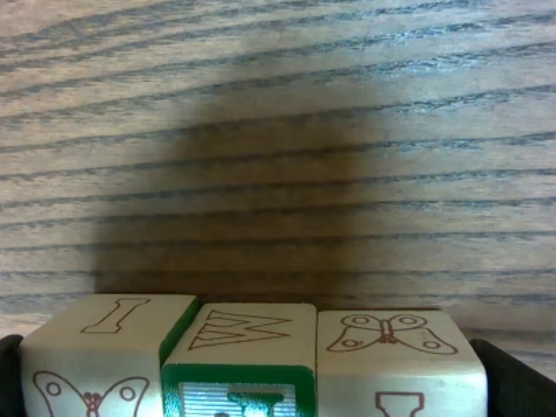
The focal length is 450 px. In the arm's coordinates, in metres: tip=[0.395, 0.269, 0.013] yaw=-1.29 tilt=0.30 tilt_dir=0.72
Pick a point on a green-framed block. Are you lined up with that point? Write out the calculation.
Green-framed block: at (238, 373)
Where the gripper would land: (258, 361)
Offset right in the image ≈ -0.001 m
Offset up in the image ≈ 0.009 m (measured in the arm's xy plane; from this camera angle, the point appears below the landing spot)
Image right, in the arm's axes = (cos(yaw), sin(yaw)) = (cos(-1.29), sin(-1.29)) = (0.277, -0.961)
Image up, in the arm's axes = (-sin(yaw), cos(yaw)) = (0.961, 0.277)
Move = offset right × image right + offset up × image up = -0.001 × (0.277, -0.961) + 0.009 × (0.961, 0.277) = (0.008, 0.003) m
New position = tip + move = (0.395, 0.269) + (0.008, 0.003) = (0.403, 0.272) m
Distance to move = √(0.008² + 0.003²) = 0.009 m
Lined up (within 0.02 m)? 0.009 < 0.02, so yes
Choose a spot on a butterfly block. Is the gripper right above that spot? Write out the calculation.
Butterfly block: at (402, 372)
Where the gripper would land: (258, 361)
Offset right in the image ≈ 0.027 m
Offset up in the image ≈ 0.009 m (measured in the arm's xy plane; from this camera angle, the point appears below the landing spot)
Image right, in the arm's axes = (cos(yaw), sin(yaw)) = (cos(-1.29), sin(-1.29)) = (0.277, -0.961)
Image up, in the arm's axes = (-sin(yaw), cos(yaw)) = (0.961, 0.277)
Move = offset right × image right + offset up × image up = 0.027 × (0.277, -0.961) + 0.009 × (0.961, 0.277) = (0.016, -0.023) m
New position = tip + move = (0.395, 0.269) + (0.016, -0.023) = (0.411, 0.246) m
Distance to move = √(0.016² + (-0.023)²) = 0.028 m
Lined up (within 0.02 m)? 0.028 ≥ 0.02, so no
